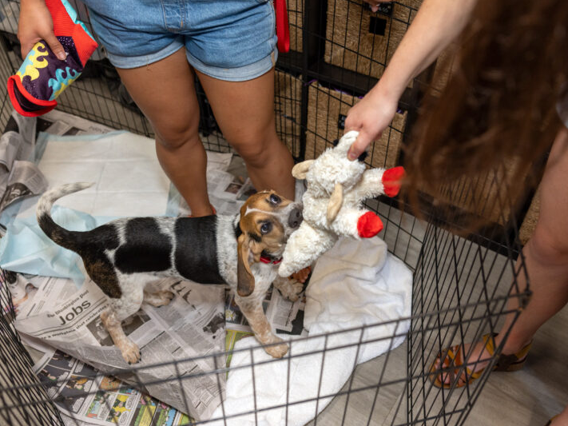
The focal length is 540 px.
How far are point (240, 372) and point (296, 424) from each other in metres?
0.25

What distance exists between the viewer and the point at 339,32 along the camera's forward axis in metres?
1.99

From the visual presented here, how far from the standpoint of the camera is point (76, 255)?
2037 millimetres

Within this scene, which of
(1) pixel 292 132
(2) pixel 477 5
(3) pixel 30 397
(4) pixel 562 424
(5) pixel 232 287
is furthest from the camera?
(1) pixel 292 132

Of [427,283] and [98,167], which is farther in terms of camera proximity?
[98,167]

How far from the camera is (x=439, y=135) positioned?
0.83 metres

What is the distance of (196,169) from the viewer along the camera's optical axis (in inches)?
75.6

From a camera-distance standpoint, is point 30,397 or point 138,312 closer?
point 30,397

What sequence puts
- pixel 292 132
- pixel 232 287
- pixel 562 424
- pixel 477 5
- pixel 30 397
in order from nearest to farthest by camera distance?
pixel 477 5 < pixel 30 397 < pixel 562 424 < pixel 232 287 < pixel 292 132

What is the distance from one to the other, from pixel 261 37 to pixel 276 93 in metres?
0.75

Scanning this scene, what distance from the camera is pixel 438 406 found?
67.1 inches

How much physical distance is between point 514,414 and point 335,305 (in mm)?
629

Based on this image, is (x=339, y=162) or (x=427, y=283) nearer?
(x=339, y=162)

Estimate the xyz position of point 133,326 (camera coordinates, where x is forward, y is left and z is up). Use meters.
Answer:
(1.89, 0.52, -0.39)

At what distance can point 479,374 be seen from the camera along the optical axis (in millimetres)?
1667

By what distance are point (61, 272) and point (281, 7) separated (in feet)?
4.07

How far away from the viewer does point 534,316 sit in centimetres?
150

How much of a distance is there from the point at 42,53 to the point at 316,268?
3.68 ft

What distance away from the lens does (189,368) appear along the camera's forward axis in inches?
68.7

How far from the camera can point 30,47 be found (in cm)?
147

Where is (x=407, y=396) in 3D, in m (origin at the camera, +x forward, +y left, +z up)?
(1.69, -0.38, -0.56)

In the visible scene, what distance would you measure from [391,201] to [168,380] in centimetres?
151

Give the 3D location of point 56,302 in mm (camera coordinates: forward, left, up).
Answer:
(1940, 814, -320)
